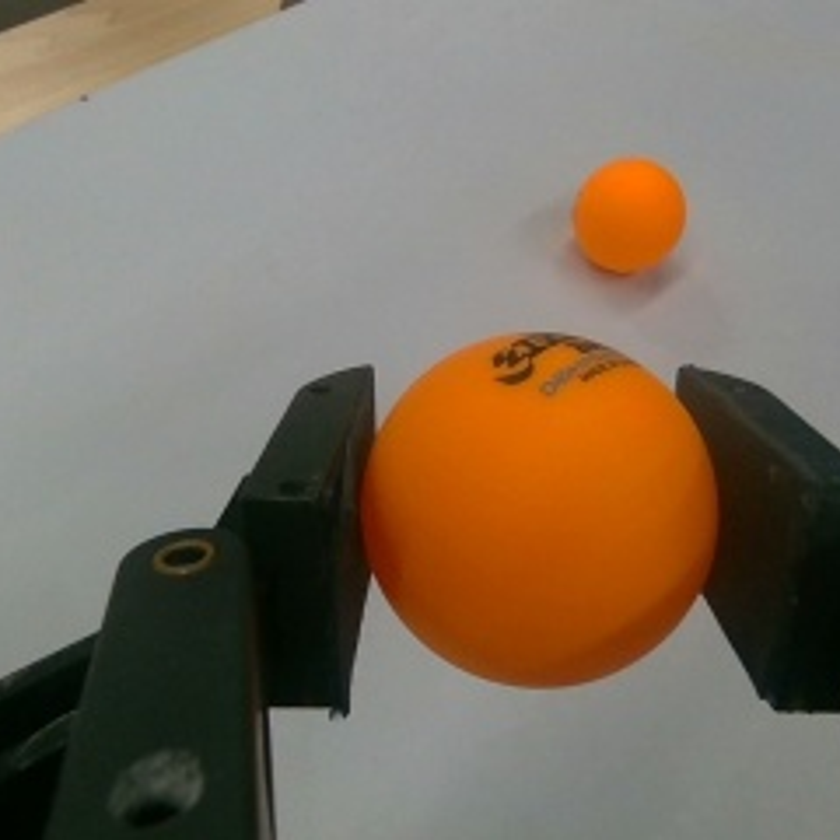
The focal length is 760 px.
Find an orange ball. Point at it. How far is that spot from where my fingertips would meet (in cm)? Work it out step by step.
Where the fingertips would meet: pixel (515, 433), depth ≈ 11.2 cm
Orange ball: pixel (631, 201), depth ≈ 26.2 cm
Ahead = object depth - fingertip depth = 26.2 - 11.2 = 15.0 cm
Right of the fingertips ≈ 5.4 cm
Down from the fingertips ≈ -7.8 cm
Total distance = sqrt(ahead^2 + right^2 + down^2) = sqrt(15.0^2 + 5.4^2 + (-7.8)^2) = 17.7 cm
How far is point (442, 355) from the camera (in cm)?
26.1
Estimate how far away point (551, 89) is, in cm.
34.9
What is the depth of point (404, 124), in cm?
32.8
